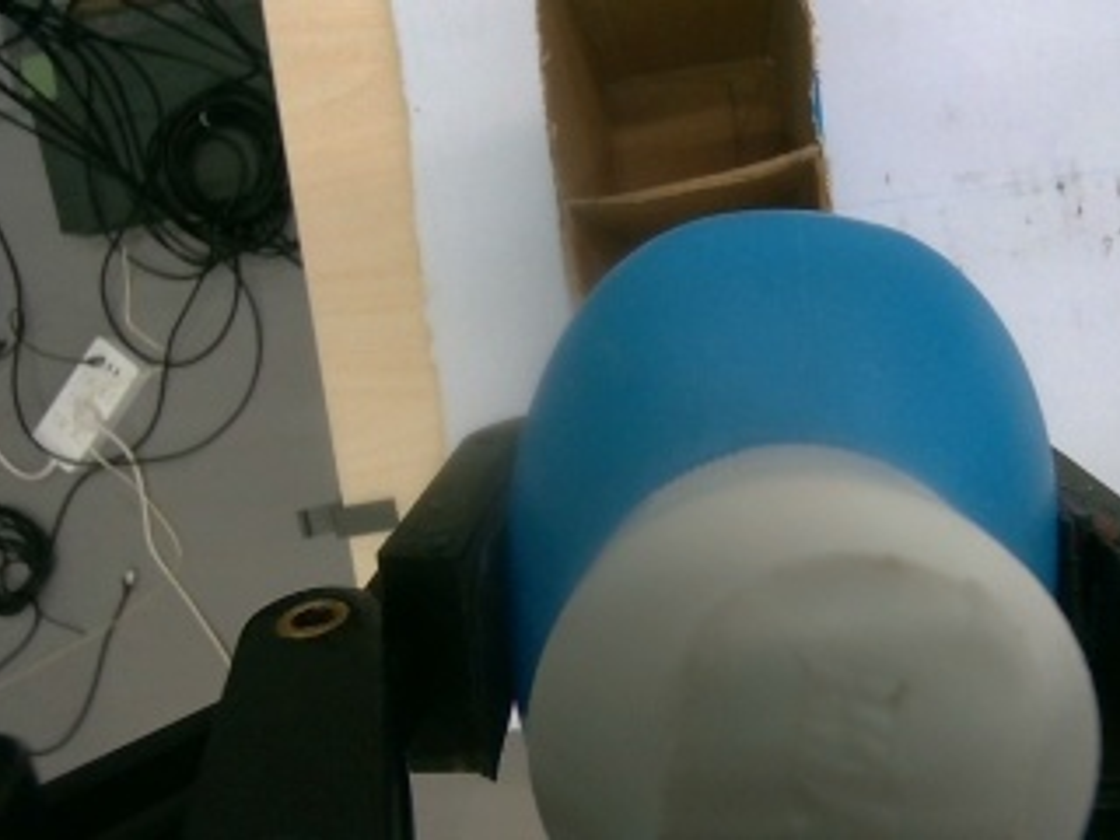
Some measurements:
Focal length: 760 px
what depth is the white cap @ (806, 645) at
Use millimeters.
53 mm
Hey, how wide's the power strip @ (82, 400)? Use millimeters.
108 mm
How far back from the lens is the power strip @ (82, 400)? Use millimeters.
1202 mm
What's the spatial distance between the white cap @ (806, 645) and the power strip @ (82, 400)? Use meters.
1.493 m
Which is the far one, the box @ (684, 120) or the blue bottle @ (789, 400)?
The box
